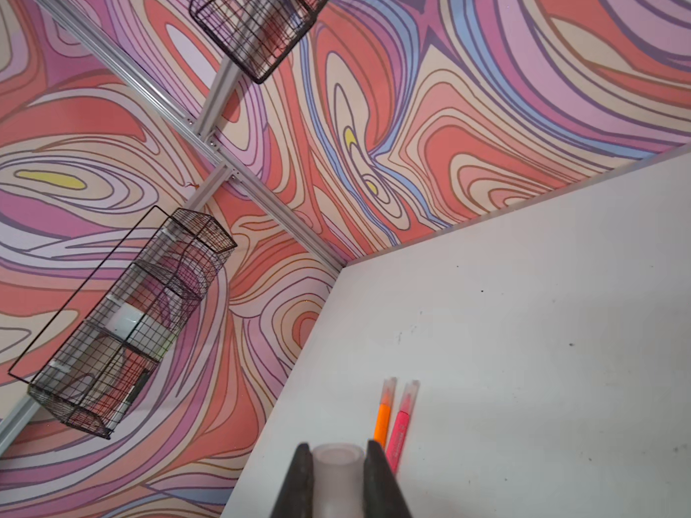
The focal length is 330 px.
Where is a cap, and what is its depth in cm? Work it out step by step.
Location: (338, 493)
Endpoints: (313, 506), (362, 506)
Size in pixels = 362 - 313 = 49 px
Physical size ≈ 1.0 cm
Distance from the camera = focal length · physical size / size in pixels = 330 · 1.0 / 49 = 6.7 cm
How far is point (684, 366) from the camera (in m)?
0.263
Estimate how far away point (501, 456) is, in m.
0.322
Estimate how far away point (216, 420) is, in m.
0.709
